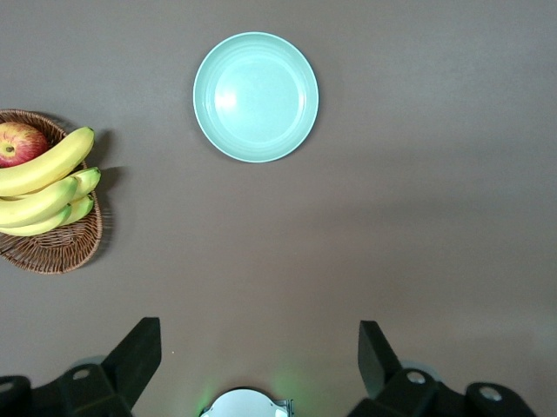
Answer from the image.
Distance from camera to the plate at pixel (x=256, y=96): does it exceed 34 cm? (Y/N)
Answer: Y
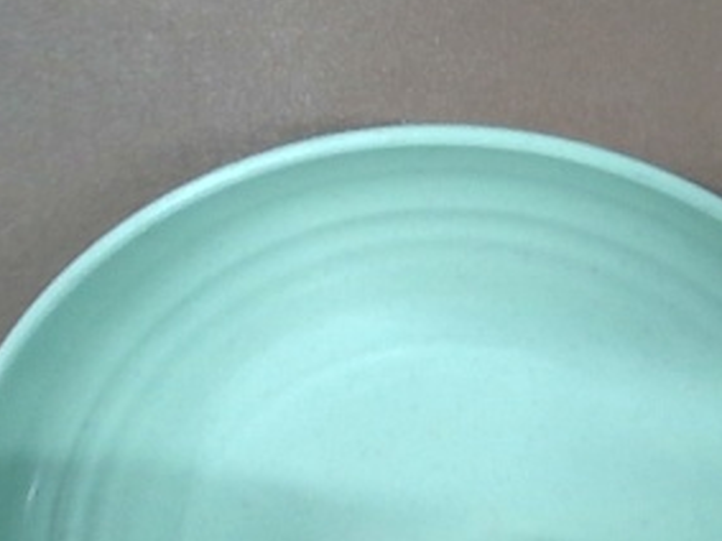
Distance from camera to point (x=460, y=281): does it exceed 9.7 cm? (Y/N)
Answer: Y
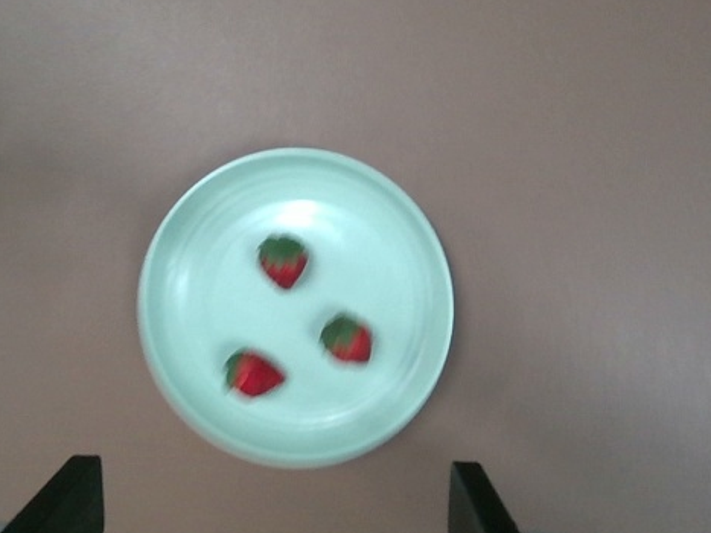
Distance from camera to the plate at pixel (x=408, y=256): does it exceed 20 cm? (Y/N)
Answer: Y
